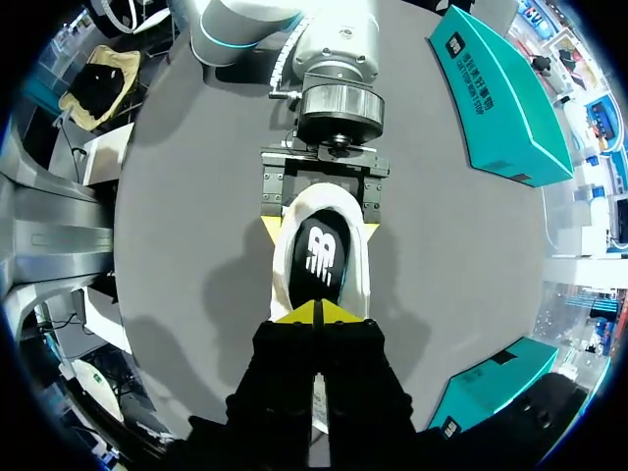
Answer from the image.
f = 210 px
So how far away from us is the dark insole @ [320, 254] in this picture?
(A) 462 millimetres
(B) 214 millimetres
(B) 214 millimetres
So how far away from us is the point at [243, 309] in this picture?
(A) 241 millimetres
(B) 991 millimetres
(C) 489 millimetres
(A) 241 millimetres
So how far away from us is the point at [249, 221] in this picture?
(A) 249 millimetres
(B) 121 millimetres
(A) 249 millimetres
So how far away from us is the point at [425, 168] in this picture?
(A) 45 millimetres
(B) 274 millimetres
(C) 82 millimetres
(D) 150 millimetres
(B) 274 millimetres
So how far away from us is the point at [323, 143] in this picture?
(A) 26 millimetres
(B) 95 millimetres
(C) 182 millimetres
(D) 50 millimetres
(C) 182 millimetres
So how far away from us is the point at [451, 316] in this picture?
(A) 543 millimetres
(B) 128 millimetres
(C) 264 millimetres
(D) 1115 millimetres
(C) 264 millimetres
